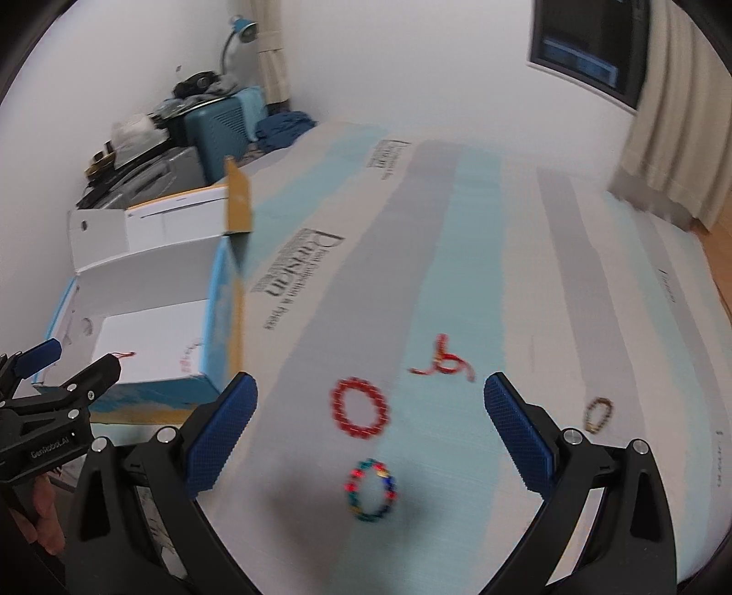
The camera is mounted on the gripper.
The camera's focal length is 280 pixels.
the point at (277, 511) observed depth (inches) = 9.1
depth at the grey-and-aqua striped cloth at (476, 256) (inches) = 21.4
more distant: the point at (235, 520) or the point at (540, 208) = point at (540, 208)
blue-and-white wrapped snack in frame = false
